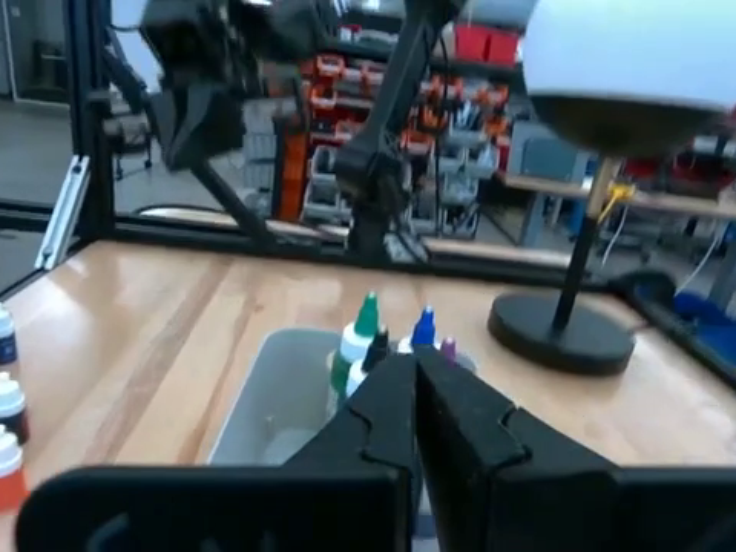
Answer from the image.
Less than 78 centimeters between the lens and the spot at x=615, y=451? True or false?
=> true
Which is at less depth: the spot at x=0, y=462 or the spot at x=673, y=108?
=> Should be the spot at x=0, y=462.
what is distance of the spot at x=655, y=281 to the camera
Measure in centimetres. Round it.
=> Roughly 71 centimeters from the viewpoint.
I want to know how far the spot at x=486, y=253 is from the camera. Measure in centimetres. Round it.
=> That's 78 centimeters.
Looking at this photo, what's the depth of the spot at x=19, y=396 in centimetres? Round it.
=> The spot at x=19, y=396 sits about 30 centimeters away.
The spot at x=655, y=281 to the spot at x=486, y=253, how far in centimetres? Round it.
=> Just about 24 centimeters.
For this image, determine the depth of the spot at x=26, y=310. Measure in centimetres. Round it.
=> Maybe 46 centimeters.
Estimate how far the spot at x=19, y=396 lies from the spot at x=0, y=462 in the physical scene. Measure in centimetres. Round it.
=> Around 6 centimeters.
